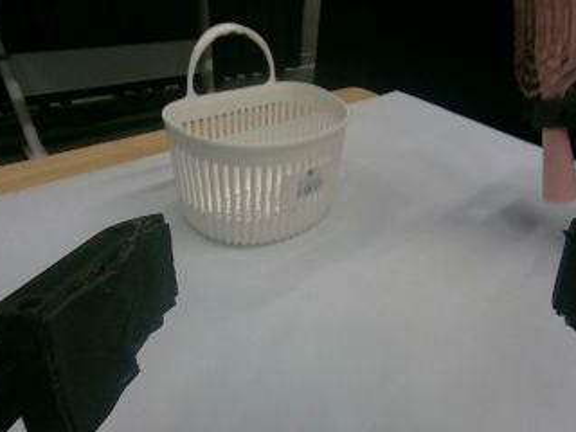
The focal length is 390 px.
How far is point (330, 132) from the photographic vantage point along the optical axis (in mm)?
307

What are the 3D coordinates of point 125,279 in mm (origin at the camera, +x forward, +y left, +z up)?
(74, 30, -12)

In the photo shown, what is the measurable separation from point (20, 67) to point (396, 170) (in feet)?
5.186

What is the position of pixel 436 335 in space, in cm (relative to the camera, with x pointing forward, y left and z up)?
(27.6, -10.9, -8.8)

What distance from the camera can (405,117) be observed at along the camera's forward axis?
614 mm

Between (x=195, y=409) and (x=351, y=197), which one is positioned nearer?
(x=195, y=409)

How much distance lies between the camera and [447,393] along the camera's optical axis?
241 mm

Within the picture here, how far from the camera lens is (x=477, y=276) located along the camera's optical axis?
328mm

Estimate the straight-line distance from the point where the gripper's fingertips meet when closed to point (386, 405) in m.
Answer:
0.168

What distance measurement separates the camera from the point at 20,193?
0.393 m

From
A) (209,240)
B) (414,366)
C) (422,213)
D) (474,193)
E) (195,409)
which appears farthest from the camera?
(474,193)

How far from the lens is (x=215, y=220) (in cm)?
33.1

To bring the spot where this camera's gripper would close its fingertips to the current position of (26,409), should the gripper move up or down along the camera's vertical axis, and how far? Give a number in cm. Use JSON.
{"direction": "down", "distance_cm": 2.2}

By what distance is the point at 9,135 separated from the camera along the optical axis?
5.510 feet

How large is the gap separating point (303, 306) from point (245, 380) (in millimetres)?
71

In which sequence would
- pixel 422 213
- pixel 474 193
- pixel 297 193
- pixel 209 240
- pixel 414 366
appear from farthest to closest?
pixel 474 193, pixel 422 213, pixel 209 240, pixel 297 193, pixel 414 366

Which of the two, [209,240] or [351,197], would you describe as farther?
[351,197]

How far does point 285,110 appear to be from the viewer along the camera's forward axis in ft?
1.326

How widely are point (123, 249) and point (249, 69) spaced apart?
105.80 inches

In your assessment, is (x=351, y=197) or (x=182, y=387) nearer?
(x=182, y=387)

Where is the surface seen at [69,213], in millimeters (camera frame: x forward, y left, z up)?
(373, 197, 3)

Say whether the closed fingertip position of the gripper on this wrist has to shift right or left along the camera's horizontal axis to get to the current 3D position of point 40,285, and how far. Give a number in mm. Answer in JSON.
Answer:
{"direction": "left", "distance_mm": 59}

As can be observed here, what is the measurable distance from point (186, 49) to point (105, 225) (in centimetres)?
168.1

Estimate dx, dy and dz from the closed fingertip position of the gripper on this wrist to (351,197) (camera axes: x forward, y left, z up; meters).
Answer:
(0.308, -0.049, 0.028)

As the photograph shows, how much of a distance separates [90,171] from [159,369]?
0.858 ft

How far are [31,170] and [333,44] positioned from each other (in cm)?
134.1

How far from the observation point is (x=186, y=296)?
29.9cm
